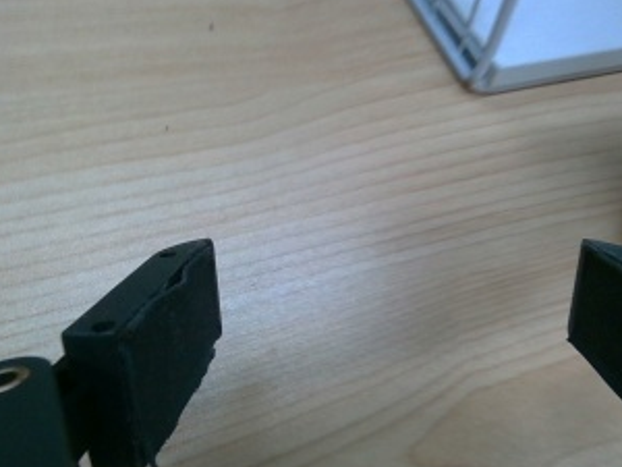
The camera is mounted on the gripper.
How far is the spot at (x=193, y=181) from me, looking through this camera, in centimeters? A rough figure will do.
15 centimeters from the camera.
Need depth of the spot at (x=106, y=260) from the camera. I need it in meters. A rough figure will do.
Close to 0.13 meters.
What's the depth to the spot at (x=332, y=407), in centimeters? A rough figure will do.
The camera is 11 centimeters from the spot at (x=332, y=407).
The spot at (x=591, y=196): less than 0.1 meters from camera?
nope
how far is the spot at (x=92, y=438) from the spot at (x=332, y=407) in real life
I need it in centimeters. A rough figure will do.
About 6 centimeters.
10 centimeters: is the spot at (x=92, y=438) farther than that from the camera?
nope
